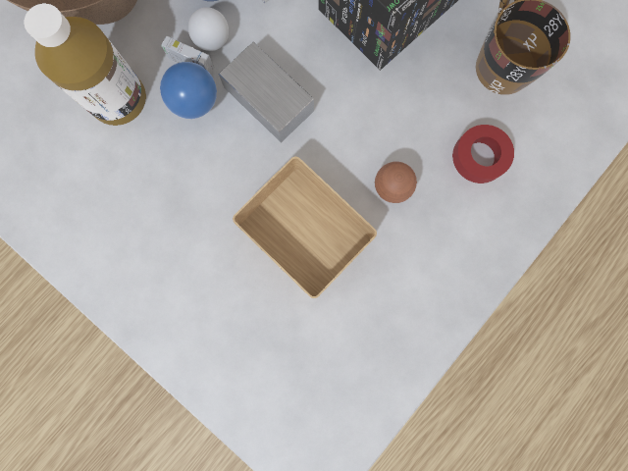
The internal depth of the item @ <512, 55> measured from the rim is 59 millimeters.
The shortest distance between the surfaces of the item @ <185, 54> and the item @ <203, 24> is 7 millimeters.
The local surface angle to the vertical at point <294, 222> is 90°.
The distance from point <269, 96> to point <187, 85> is 81 millimeters.
